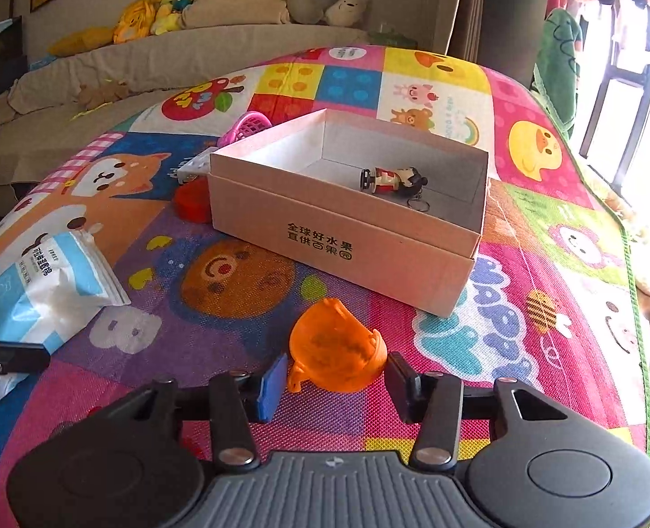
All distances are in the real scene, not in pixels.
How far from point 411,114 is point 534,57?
0.841 m

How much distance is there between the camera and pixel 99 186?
1.092 feet

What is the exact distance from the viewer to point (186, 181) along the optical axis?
1.085 ft

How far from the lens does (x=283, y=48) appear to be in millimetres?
1055

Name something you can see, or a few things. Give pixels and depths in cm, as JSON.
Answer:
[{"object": "beige sofa", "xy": [160, 60], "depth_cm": 112.2}, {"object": "curtain", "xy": [501, 15], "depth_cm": 70.5}]

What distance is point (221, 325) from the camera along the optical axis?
19.7 cm

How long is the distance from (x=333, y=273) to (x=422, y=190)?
0.579 ft

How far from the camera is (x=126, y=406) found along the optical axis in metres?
0.072

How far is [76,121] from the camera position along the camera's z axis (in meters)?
0.907

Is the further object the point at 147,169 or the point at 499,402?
the point at 147,169

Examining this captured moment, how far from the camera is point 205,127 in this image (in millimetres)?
464

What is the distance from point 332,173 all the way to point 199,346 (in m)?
0.258

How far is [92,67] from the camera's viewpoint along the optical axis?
1160 millimetres

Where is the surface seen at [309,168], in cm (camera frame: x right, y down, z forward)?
(-1.8, -11.1, 38.0)

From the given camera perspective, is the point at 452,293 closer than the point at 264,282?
Yes

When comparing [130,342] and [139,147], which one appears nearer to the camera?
[130,342]

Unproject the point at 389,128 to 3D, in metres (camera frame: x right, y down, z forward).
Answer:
(0.071, -0.152, 0.350)

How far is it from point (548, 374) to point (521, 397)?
146 millimetres
